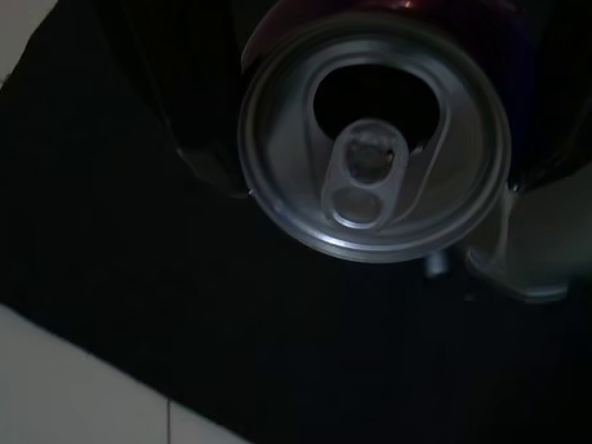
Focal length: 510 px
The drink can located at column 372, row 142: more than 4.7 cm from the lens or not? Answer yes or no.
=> Yes.
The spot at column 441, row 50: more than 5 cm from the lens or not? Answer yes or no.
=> Yes.
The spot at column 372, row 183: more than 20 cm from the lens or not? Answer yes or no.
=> No.
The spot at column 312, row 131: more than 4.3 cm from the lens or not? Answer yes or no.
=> Yes.
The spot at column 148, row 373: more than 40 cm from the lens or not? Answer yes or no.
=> Yes.
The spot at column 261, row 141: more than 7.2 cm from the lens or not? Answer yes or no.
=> Yes.
